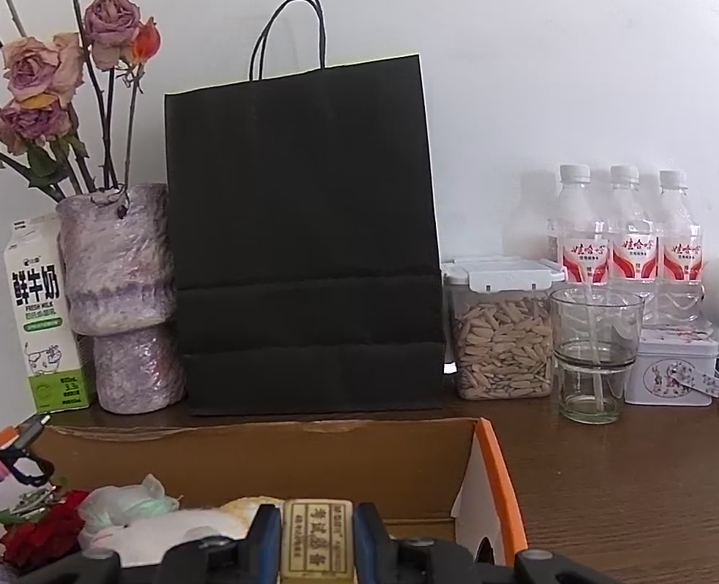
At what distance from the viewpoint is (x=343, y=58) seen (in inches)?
22.30

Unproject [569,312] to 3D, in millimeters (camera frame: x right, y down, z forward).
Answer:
(192, 13, 473)

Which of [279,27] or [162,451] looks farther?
[279,27]

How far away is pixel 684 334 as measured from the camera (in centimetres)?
47.5

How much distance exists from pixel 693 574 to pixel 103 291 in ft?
1.790

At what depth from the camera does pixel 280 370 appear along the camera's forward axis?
0.513 m

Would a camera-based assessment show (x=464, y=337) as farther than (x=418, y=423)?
Yes

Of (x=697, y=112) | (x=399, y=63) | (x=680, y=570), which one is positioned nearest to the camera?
(x=680, y=570)

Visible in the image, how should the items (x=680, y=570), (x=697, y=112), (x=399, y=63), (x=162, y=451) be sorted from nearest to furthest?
(x=680, y=570)
(x=162, y=451)
(x=399, y=63)
(x=697, y=112)

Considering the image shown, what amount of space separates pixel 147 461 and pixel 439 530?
19.3 cm

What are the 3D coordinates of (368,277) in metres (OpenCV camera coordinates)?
(0.008, -0.013, 0.493)

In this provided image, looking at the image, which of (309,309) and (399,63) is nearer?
(399,63)

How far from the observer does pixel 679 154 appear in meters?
0.550

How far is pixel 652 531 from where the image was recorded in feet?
0.912

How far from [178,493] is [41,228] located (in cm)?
39.0

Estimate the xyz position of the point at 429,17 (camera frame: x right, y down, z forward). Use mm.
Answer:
(82, -311, 552)

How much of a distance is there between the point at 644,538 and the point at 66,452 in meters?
0.389

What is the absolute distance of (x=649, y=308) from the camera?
0.537 meters

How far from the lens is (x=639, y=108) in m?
0.547

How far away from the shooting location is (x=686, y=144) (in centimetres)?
54.7

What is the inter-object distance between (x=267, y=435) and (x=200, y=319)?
23.4 cm

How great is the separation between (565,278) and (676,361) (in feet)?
0.448

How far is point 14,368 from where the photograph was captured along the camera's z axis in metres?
0.664
